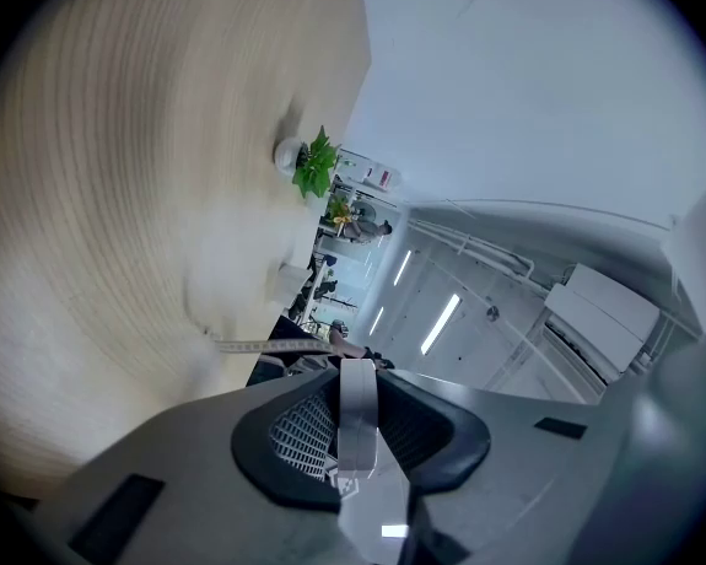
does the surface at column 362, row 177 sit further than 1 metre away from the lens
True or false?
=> True
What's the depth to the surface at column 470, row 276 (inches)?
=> 147.0 inches
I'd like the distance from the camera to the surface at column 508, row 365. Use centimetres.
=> 193.1 centimetres
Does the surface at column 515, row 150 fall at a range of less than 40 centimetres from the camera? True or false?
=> False
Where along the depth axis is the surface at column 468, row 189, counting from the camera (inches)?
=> 67.1 inches
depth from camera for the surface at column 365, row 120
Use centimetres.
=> 110.0 centimetres
